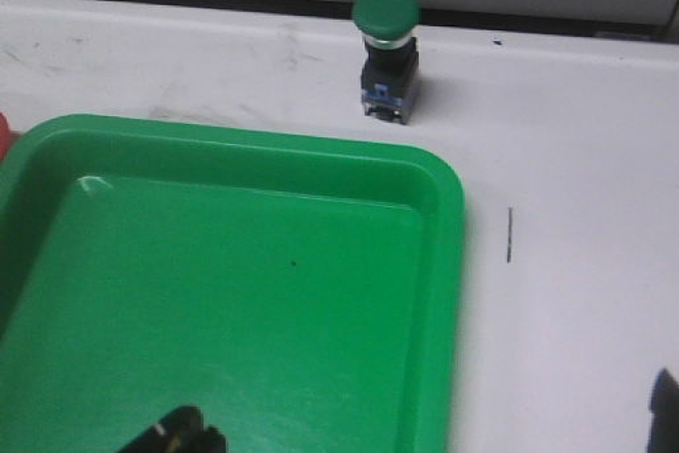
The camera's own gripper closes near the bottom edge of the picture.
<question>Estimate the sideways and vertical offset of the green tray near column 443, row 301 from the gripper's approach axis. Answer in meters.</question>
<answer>0.008 meters to the right, 0.061 meters down</answer>
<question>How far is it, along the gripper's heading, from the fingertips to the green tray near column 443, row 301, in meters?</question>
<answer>0.209 meters</answer>
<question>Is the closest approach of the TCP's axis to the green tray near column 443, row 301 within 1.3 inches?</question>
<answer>nope</answer>
